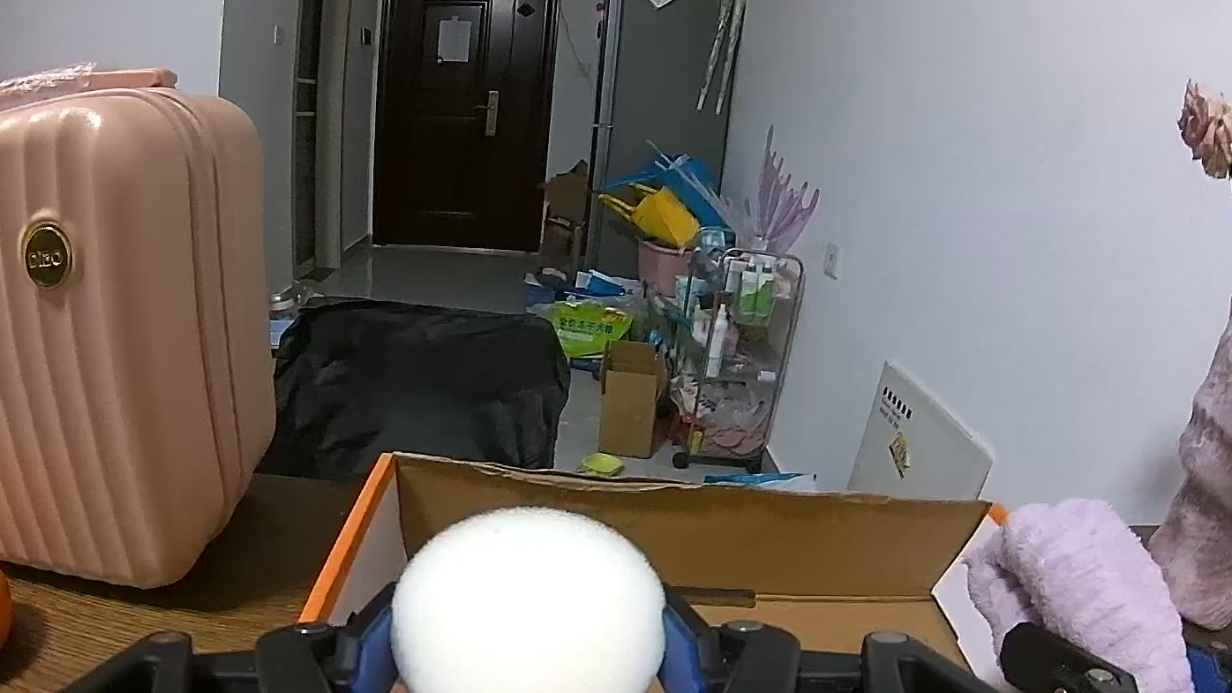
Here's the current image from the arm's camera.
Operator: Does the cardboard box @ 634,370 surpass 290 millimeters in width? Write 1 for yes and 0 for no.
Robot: 0
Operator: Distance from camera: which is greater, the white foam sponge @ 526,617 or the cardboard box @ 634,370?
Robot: cardboard box
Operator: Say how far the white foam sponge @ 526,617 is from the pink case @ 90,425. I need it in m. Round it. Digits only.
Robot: 0.22
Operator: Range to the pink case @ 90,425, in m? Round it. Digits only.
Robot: 0.23
